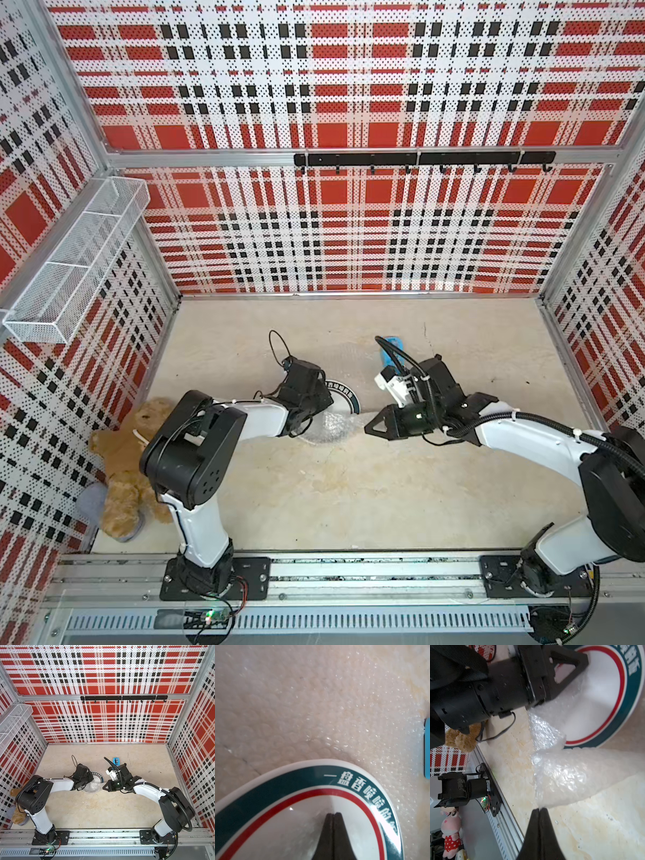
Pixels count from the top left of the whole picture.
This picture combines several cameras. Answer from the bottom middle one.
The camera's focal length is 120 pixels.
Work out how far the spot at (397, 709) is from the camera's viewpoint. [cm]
~15.0 cm

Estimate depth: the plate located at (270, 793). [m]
~0.076 m

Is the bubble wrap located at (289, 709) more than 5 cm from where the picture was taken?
Yes

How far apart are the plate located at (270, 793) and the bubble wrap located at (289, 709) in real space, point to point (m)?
~0.055 m

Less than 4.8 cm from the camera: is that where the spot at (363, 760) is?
No

